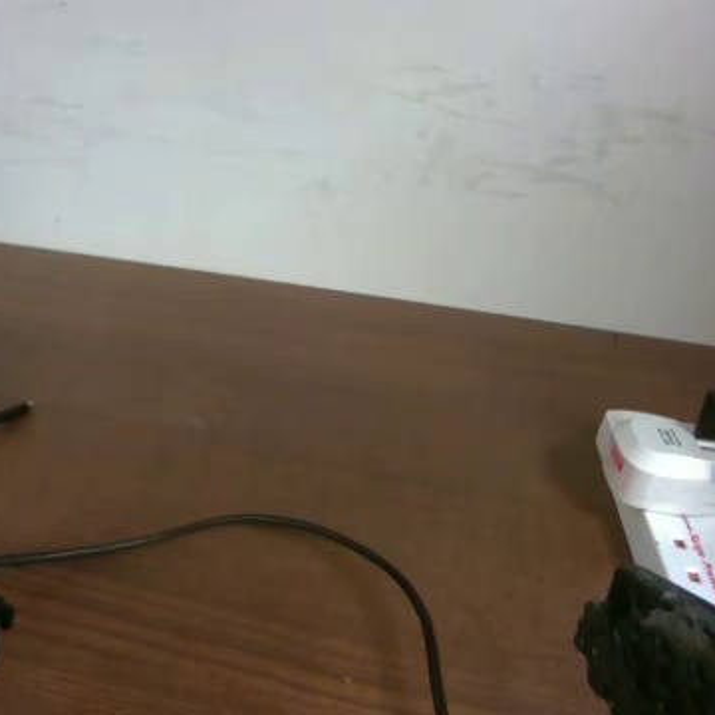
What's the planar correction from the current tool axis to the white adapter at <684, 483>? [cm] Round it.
right by 20cm, down by 13cm
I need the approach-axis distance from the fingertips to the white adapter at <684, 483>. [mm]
about 204mm
